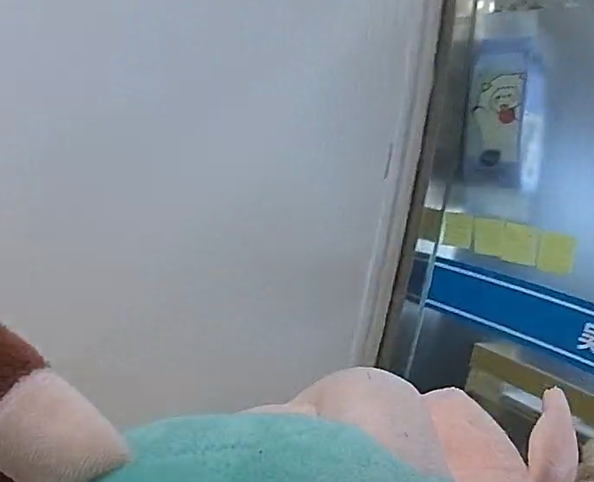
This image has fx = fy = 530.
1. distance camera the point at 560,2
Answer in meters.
Approx. 0.943m
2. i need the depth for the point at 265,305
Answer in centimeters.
Approx. 99.3cm
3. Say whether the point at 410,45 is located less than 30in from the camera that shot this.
No
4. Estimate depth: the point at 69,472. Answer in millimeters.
Approx. 91mm
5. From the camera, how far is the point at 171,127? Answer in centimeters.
Approx. 82.4cm
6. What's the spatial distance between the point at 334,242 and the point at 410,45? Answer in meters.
Approx. 0.465m
